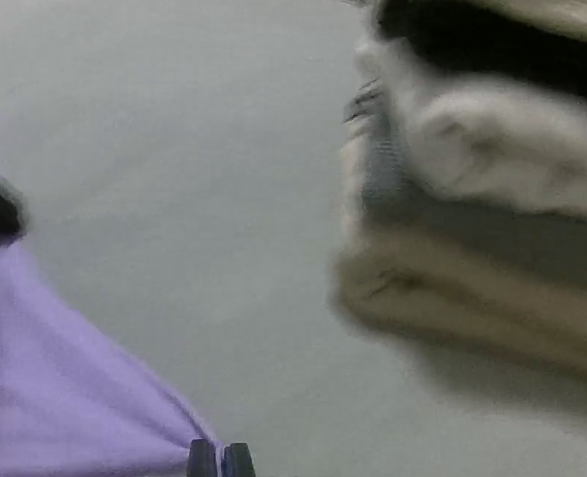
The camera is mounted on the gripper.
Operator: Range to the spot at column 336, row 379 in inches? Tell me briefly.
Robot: The spot at column 336, row 379 sits about 9.0 inches away.
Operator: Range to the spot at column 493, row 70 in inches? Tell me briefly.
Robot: The spot at column 493, row 70 sits about 7.3 inches away.
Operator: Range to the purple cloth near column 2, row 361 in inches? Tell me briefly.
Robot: The purple cloth near column 2, row 361 sits about 7.3 inches away.
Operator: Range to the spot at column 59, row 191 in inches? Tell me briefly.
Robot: The spot at column 59, row 191 sits about 11.5 inches away.
